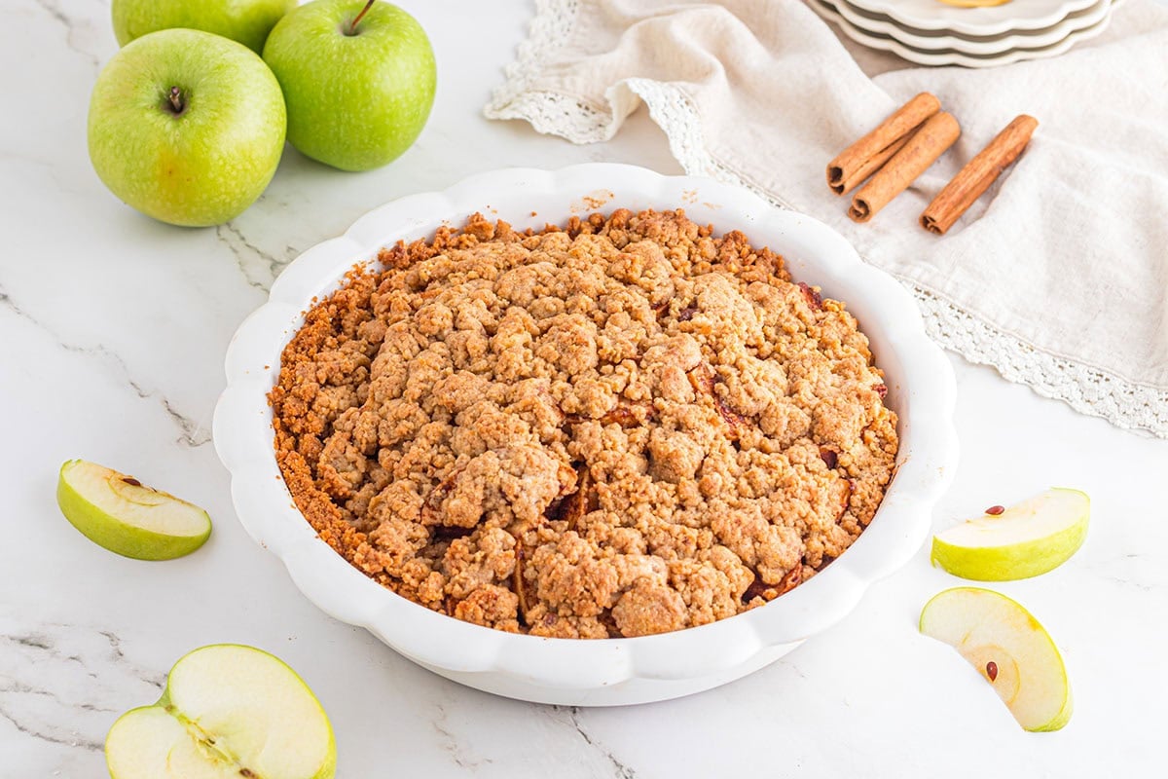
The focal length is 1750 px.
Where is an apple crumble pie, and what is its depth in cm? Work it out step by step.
Location: (582, 424)
Edge pixels: (273, 415), (894, 433)
Size in pixels = sqrt((894 - 273)^2 + (433 - 415)^2) = 621 px
Real size ≈ 22.0 cm
Distance = focal length * real size / size in pixels = 1750 * 22.0 / 621 = 62.0 cm
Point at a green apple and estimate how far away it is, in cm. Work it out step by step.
Location: (187, 128)
Edge pixels: (98, 76), (271, 176)
Size in pixels = sqrt((271 - 98)^2 + (176 - 76)^2) = 200 px
Real size ≈ 8.2 cm
Distance = focal length * real size / size in pixels = 1750 * 8.2 / 200 = 71.7 cm
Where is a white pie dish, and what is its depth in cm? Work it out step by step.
Location: (611, 655)
Edge pixels: (220, 451), (956, 439)
Size in pixels = sqrt((956 - 220)^2 + (451 - 439)^2) = 736 px
Real size ≈ 25.4 cm
Distance = focal length * real size / size in pixels = 1750 * 25.4 / 736 = 60.4 cm
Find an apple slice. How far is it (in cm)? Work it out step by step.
Location: (128, 513)
Edge pixels: (57, 485), (202, 543)
Size in pixels = sqrt((202 - 57)^2 + (543 - 485)^2) = 156 px
Real size ≈ 5.7 cm
Distance = focal length * real size / size in pixels = 1750 * 5.7 / 156 = 63.9 cm
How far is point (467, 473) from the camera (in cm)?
59.6
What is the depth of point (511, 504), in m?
0.592
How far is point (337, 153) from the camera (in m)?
0.771
